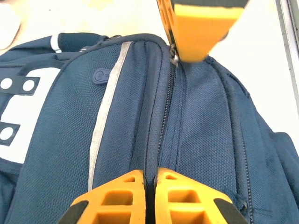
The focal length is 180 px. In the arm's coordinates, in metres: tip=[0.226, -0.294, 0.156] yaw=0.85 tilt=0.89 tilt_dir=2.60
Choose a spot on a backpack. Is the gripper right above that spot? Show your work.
Backpack: at (196, 121)
Going straight down, the gripper lands at: (177, 186)
Gap right in the picture ≈ 0.026 m
Gap up in the picture ≈ 0.033 m
Picture right, in the arm's axes = (cos(yaw), sin(yaw)) = (cos(0.85), sin(0.85)) = (0.660, 0.751)
Picture up, in the arm's axes = (-sin(yaw), cos(yaw)) = (-0.751, 0.660)
Move = gap right × picture right + gap up × picture up = 0.026 × (0.660, 0.751) + 0.033 × (-0.751, 0.660) = (-0.008, 0.041) m
Goal = tip + move = (0.226, -0.294) + (-0.008, 0.041) = (0.218, -0.253) m
Length of the move = √((-0.008)² + 0.041²) = 0.042 m
Lined up (within 0.02 m)? 0.042 ≥ 0.02, so no
